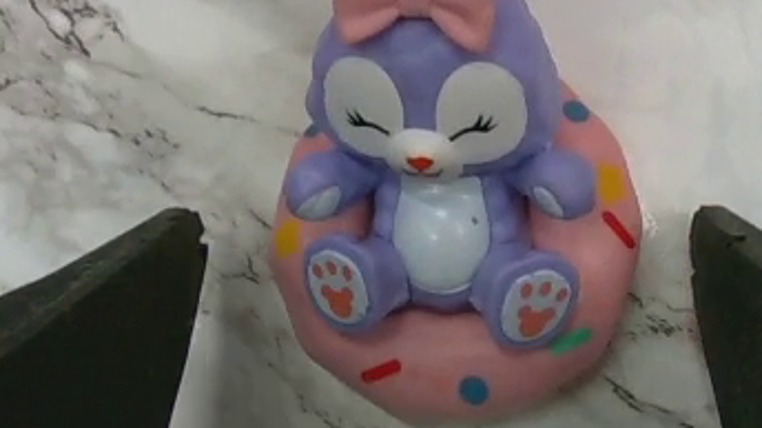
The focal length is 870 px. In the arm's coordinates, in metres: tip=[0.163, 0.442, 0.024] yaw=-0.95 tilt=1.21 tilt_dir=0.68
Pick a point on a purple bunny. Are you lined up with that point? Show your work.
Purple bunny: pixel (430, 185)
Spot straight below the gripper: (442, 235)
Gap right in the image: about 0.003 m
Gap up in the image: about 0.003 m
Image right, in the arm's axes = (cos(yaw), sin(yaw)) = (cos(-0.95), sin(-0.95)) = (0.582, -0.813)
Image up, in the arm's axes = (-sin(yaw), cos(yaw)) = (0.813, 0.582)
Move = gap right * image right + gap up * image up = 0.003 * (0.582, -0.813) + 0.003 * (0.813, 0.582) = (0.004, -0.001) m
Goal = tip + move = (0.163, 0.442) + (0.004, -0.001) = (0.167, 0.441) m
Length of the move = sqrt(0.004^2 + (-0.001)^2) = 0.004 m
Lined up (within 0.02 m)? 0.004 < 0.02, so yes
